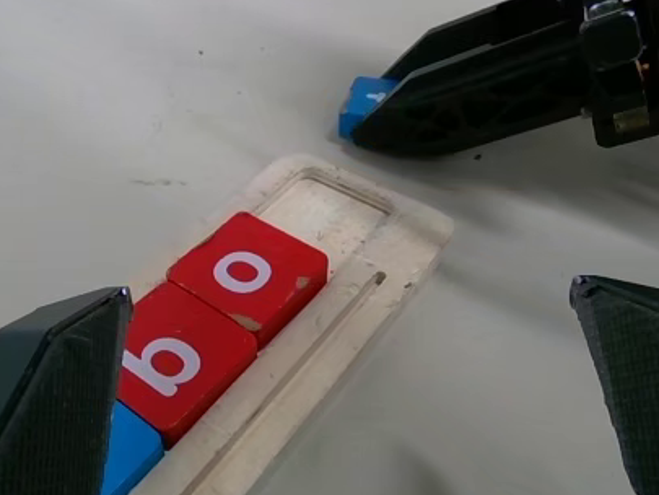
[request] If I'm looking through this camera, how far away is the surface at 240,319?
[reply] 15.5 centimeters
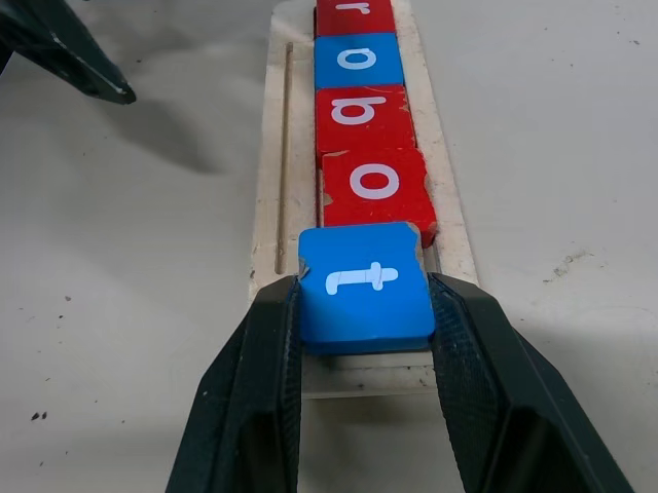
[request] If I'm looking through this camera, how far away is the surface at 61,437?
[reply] 9.2 centimeters
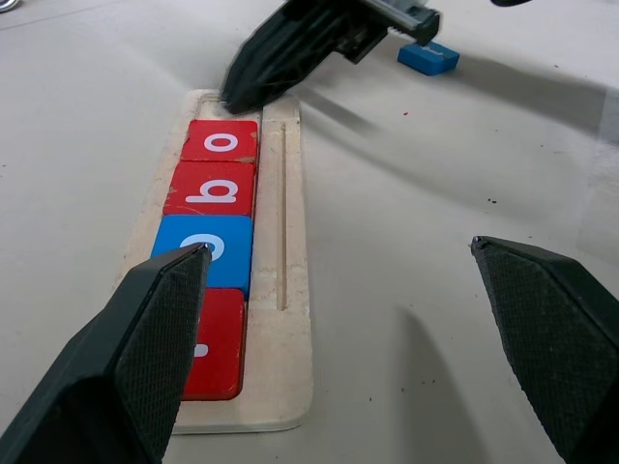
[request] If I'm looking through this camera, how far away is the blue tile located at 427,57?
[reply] 24.8 centimeters
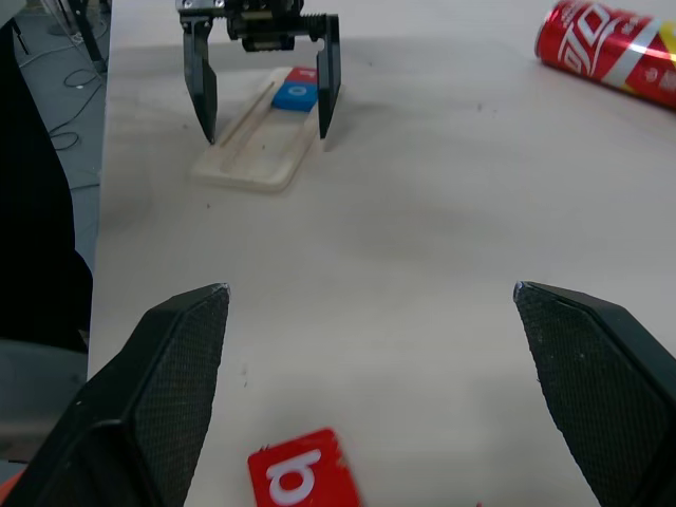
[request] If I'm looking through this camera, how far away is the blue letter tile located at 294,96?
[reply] 32.0 centimeters
